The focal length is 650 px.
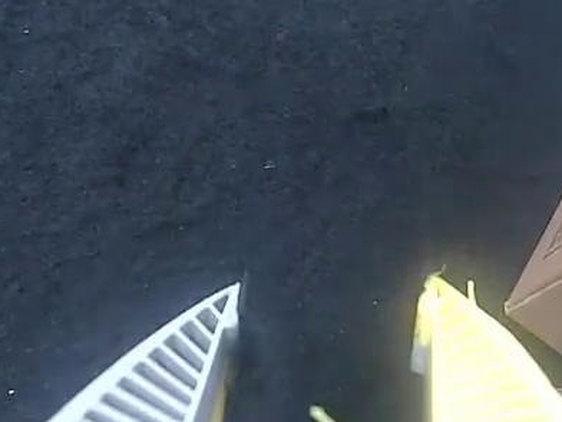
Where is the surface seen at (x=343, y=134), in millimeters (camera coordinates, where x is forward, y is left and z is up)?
(229, -22, 27)

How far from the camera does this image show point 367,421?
0.185 m

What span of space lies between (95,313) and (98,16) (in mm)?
108

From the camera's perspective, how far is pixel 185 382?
4.10 inches

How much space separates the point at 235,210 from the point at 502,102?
11.6 centimetres

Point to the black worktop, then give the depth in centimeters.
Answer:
(96, 89), 22.0 centimeters

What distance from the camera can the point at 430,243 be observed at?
215 mm

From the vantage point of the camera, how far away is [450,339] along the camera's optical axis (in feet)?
0.372

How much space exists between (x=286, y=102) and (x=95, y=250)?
0.083m

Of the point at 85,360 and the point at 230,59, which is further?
the point at 230,59

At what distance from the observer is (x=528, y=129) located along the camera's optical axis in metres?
0.244

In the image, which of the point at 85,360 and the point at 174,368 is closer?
the point at 174,368

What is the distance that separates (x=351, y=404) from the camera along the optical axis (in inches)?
7.34

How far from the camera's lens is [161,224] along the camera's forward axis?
0.202m

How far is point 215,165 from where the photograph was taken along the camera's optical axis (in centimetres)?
21.4

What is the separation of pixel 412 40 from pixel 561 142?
70 mm

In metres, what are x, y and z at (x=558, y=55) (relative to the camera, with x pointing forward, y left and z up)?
(0.265, -0.115, 0.065)

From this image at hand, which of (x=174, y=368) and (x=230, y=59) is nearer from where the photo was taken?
(x=174, y=368)
